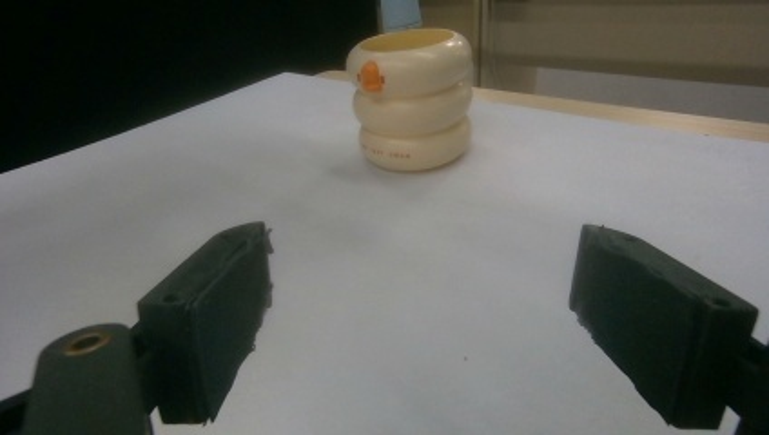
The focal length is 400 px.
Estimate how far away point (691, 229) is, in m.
0.243
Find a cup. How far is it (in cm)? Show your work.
Position in the image: (414, 100)
Edge pixels: (354, 100), (470, 100)
Size in the image = 470 - 354 = 116 px
Physical size ≈ 9.5 cm
Distance from the camera = focal length * physical size / size in the image = 400 * 9.5 / 116 = 32.8 cm
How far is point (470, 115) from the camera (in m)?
0.431
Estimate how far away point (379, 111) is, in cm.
31.2
